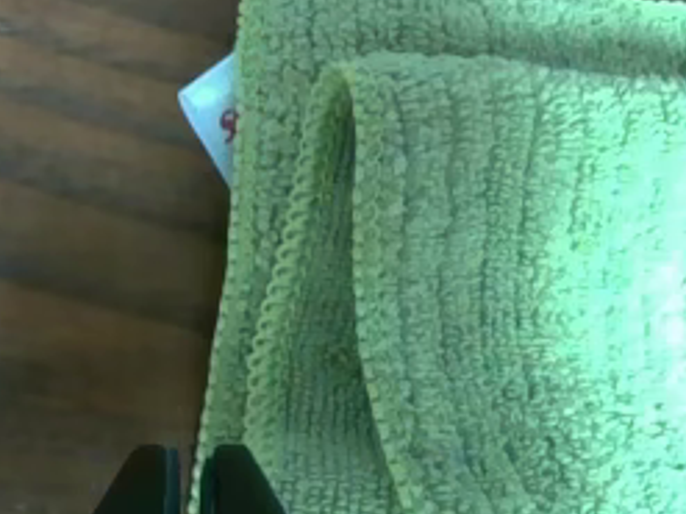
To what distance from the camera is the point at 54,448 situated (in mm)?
136

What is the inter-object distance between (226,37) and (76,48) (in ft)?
0.084

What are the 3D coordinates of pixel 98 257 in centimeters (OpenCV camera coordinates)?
(-3.9, 0.0, 14.1)

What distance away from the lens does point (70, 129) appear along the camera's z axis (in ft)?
0.462

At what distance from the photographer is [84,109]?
5.58 inches

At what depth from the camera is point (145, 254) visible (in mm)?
143

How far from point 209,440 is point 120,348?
0.020 meters

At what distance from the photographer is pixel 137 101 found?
14.5 centimetres

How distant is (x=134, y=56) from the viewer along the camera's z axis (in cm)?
14.5

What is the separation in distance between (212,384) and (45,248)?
0.111ft

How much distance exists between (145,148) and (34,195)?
20 millimetres

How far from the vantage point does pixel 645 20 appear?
0.567ft

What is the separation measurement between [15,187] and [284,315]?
0.154 feet

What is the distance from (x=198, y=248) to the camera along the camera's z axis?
5.76 inches

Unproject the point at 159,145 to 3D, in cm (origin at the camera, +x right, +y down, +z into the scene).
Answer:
(-3.0, -1.8, 14.5)

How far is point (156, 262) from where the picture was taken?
0.144 meters

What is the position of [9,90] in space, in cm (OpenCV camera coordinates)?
(-5.4, -2.7, 13.8)
